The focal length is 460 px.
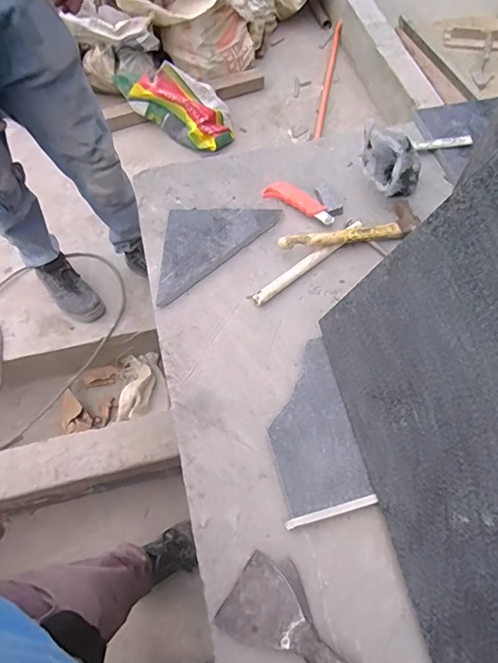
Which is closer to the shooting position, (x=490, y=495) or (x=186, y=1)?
(x=490, y=495)

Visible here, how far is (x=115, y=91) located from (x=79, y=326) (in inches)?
46.36

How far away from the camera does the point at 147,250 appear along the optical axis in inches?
34.24

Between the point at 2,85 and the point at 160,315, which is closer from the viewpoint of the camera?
the point at 160,315

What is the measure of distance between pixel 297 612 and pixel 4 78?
1.031 meters

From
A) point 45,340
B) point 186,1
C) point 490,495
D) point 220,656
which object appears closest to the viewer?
point 490,495

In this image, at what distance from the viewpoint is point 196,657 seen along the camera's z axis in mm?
1150

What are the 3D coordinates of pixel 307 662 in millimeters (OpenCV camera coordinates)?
(68, 383, 535)

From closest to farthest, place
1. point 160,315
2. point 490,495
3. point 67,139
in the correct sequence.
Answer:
1. point 490,495
2. point 160,315
3. point 67,139

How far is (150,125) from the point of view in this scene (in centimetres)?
188.7

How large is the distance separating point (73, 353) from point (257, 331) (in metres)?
0.889

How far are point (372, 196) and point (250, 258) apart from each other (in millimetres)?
296

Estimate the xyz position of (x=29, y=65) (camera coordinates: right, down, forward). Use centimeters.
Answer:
(-41.3, -50.2, 87.3)

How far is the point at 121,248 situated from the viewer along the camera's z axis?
139.1 centimetres

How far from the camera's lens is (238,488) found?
652 millimetres

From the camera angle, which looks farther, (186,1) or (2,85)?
(186,1)

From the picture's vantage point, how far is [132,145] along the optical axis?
1896mm

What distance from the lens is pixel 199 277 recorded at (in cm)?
81.4

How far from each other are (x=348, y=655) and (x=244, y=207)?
74.2cm

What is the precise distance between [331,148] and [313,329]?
1.465 ft

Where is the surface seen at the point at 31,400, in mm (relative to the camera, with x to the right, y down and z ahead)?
(-704, 224, 1504)

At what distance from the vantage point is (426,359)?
55.1cm

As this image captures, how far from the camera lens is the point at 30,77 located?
35.13 inches
